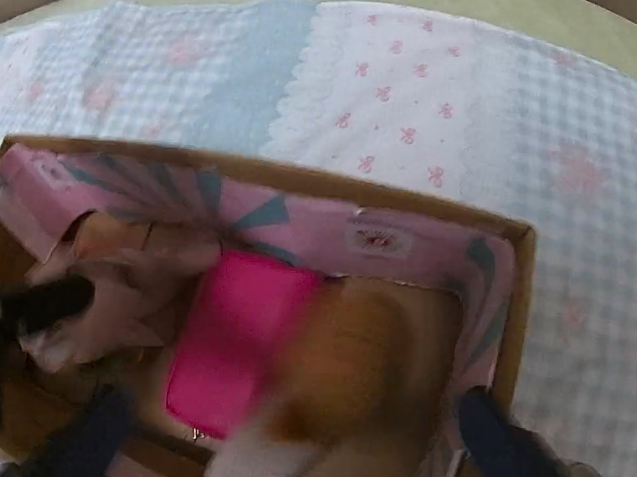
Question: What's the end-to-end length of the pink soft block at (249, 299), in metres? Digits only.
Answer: 0.100

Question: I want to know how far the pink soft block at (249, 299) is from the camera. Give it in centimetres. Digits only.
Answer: 20.2

